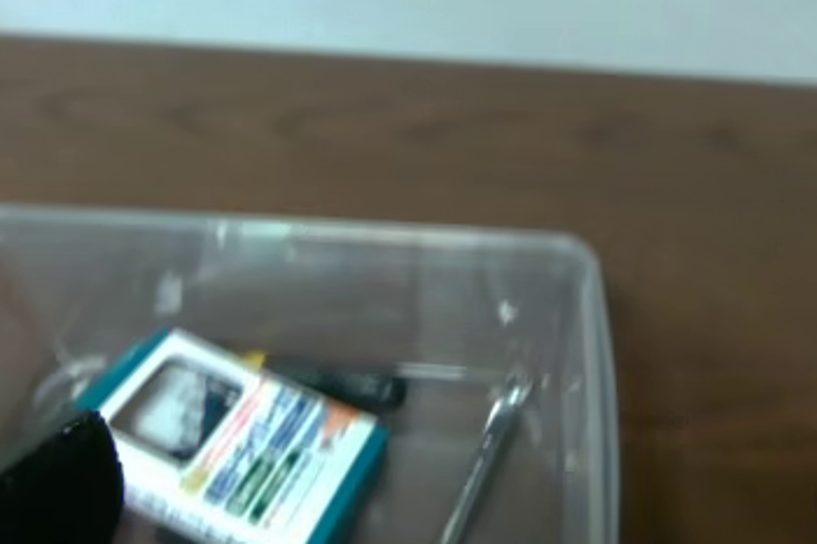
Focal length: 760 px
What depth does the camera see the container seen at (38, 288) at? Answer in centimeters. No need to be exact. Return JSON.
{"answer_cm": 39}
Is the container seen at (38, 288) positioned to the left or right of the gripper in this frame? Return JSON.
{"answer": "left"}
